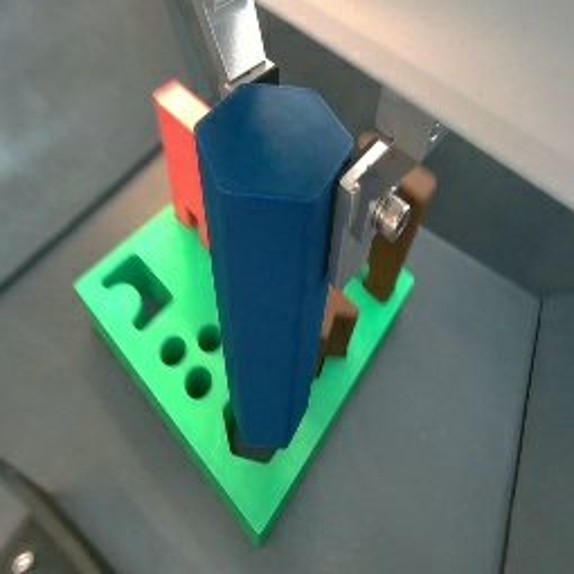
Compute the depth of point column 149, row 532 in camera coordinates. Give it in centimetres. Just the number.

27.5

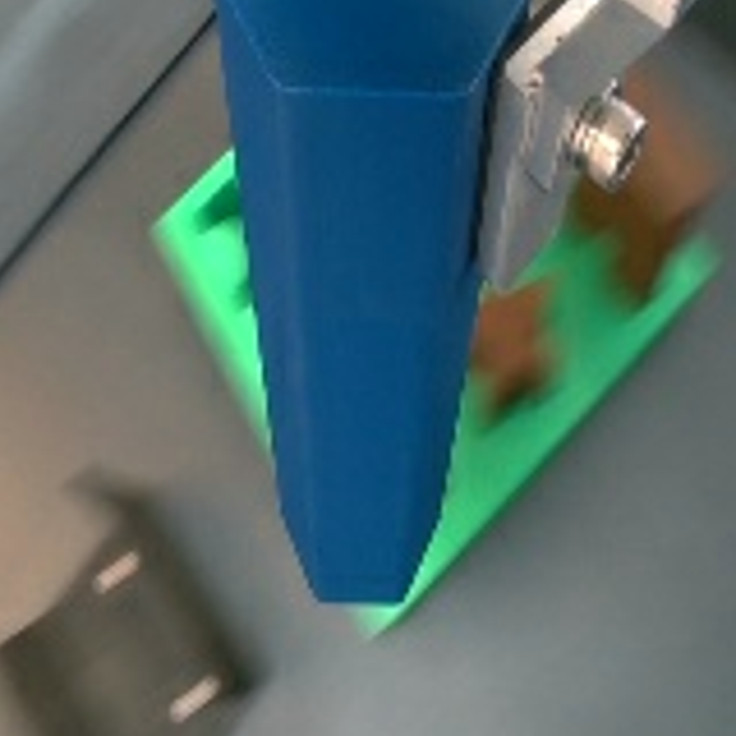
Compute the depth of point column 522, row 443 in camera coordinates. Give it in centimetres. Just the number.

38.4

